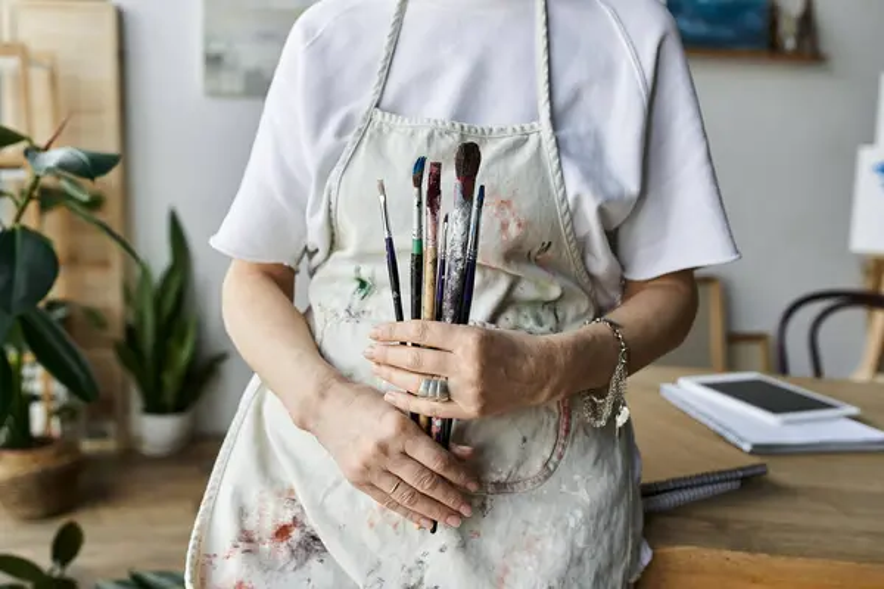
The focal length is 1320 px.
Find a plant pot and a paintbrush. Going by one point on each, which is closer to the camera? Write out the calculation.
Plant pot: at (164, 433), depth ≈ 348.7 cm
Paintbrush: at (458, 243), depth ≈ 110.3 cm
Comparison: 110.3 < 348.7
Closer to the camera: paintbrush
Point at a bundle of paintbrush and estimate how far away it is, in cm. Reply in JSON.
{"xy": [439, 252], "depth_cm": 112.6}
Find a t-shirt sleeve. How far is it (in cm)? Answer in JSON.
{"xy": [674, 183], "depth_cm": 122.8}
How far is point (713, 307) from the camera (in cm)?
377.8
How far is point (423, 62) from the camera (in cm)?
125.5
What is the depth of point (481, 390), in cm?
110.4
